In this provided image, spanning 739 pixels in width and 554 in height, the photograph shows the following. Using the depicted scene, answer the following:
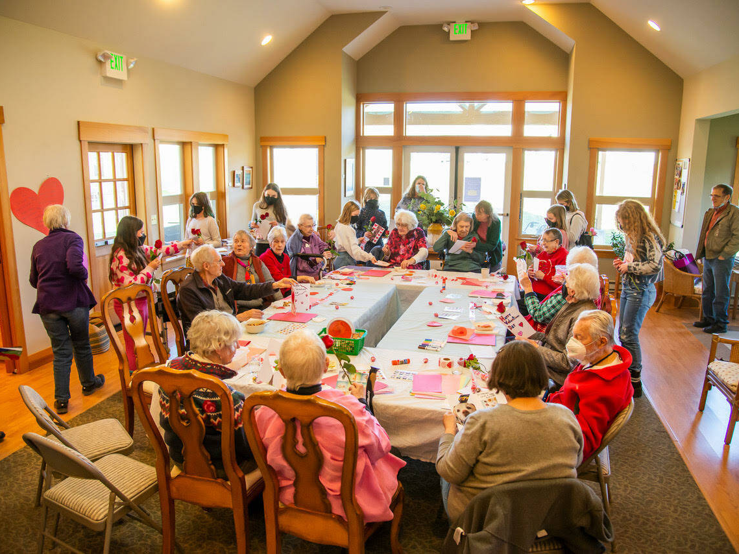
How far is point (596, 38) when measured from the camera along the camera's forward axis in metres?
7.62

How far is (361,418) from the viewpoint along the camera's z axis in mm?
2262

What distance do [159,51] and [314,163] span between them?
3.12m

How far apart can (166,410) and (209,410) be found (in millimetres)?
213

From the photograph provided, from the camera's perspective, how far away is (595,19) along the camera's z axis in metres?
7.56

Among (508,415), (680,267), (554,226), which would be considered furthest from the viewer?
(680,267)

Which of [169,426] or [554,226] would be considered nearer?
[169,426]

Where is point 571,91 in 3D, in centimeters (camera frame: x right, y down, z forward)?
(283, -259, 786)

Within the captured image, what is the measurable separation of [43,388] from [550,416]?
424 centimetres

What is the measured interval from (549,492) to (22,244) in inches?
185

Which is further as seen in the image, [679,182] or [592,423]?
[679,182]

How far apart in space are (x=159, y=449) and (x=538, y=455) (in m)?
1.58

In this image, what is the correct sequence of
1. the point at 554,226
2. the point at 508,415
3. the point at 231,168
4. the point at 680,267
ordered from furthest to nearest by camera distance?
the point at 231,168 > the point at 680,267 > the point at 554,226 > the point at 508,415

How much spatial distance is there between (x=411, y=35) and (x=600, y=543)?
8.06 m

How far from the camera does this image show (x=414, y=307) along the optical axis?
436 cm

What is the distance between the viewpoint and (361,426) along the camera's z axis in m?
2.23

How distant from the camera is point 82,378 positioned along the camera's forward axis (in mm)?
4495

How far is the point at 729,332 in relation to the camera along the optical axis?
6.34 metres

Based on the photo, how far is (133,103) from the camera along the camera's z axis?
6009 millimetres

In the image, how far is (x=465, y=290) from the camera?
16.5 feet

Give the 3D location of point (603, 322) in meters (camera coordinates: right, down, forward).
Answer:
(1.10, 0.22, 2.64)

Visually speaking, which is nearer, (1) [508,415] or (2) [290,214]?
(1) [508,415]

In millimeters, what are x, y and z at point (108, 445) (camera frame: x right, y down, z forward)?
(-1348, 873, 2893)
